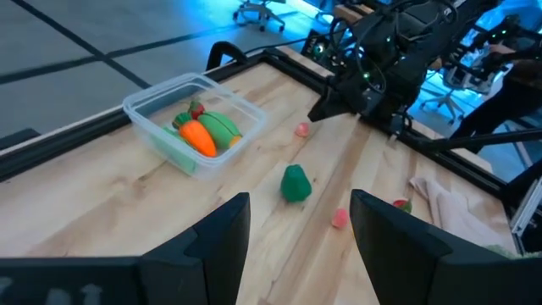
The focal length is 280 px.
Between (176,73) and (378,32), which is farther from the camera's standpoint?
(176,73)

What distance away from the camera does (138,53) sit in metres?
2.163

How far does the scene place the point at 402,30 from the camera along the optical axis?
1.619ft

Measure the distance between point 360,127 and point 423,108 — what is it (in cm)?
334.5

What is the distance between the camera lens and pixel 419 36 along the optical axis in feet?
1.604

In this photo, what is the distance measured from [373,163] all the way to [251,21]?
3.576 m

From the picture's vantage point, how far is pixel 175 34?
8.645 feet

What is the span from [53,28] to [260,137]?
2362 mm

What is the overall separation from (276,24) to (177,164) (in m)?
3.819

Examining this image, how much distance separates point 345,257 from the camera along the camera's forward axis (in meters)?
0.403

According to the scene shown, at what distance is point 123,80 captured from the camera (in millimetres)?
1867

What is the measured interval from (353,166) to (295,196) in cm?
20.4

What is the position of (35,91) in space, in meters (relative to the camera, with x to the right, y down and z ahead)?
(-1.336, -0.356, 1.524)

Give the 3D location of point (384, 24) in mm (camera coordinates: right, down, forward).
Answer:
(185, -219, 457)

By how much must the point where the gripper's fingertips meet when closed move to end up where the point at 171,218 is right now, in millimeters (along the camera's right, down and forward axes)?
(-142, 62, 244)

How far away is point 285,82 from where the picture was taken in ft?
2.449

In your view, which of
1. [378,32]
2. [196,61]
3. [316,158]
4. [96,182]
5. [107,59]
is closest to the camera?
[96,182]

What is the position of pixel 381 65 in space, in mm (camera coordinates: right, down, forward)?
(197, -164, 499)

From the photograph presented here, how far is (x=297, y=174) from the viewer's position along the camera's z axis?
420mm

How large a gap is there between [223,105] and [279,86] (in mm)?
205

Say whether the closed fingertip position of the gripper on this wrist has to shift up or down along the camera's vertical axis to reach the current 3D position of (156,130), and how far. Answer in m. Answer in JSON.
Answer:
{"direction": "up", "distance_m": 0.052}

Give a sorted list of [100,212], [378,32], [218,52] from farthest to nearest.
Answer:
[218,52]
[378,32]
[100,212]

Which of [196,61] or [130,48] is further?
[196,61]

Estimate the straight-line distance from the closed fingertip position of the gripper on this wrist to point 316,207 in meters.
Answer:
0.357

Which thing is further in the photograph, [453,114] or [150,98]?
[453,114]

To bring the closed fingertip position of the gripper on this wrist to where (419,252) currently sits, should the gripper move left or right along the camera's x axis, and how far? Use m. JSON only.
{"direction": "right", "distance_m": 0.023}

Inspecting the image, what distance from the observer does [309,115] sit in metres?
0.592
